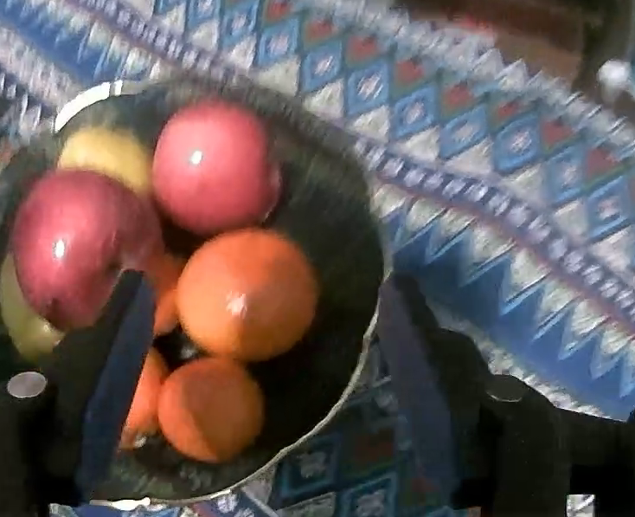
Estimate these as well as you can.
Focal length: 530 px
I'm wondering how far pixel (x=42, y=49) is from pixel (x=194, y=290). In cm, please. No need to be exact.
Estimated: 28 centimetres.

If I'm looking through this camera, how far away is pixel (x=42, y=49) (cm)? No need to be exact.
About 37 centimetres from the camera.

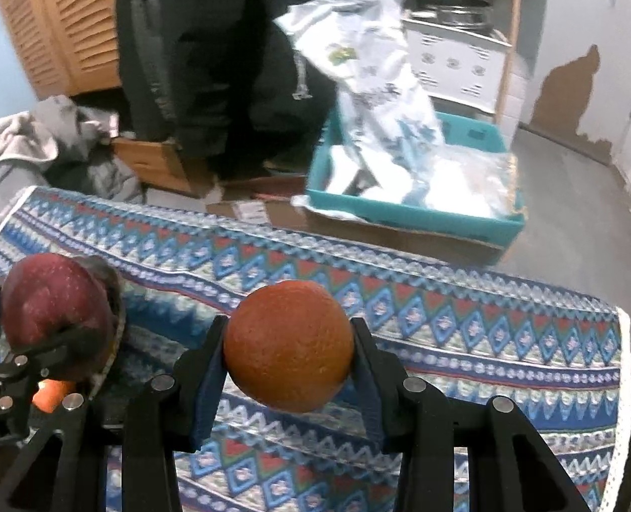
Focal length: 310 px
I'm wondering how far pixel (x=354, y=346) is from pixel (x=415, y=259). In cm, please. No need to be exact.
Estimated: 26 centimetres.

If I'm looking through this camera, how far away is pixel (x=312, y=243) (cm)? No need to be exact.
About 35 centimetres from the camera.

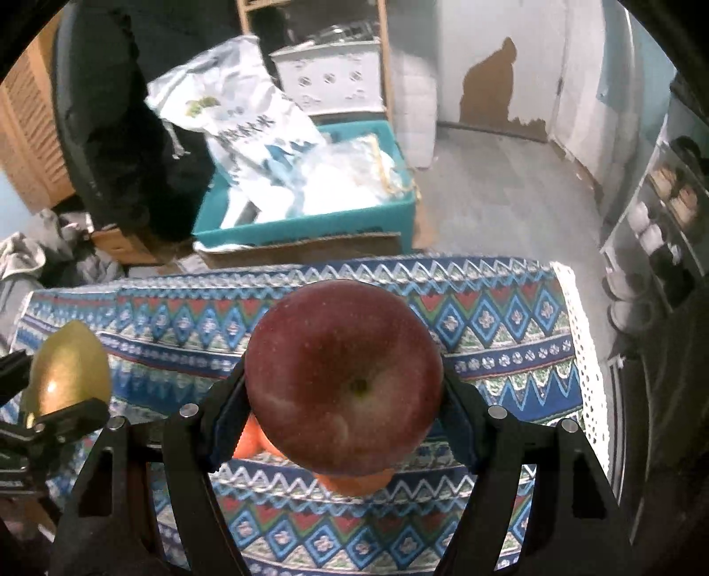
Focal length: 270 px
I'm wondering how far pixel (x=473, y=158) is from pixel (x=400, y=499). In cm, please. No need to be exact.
Estimated: 123 centimetres.

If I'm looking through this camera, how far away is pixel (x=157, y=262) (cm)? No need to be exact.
About 81 centimetres from the camera.

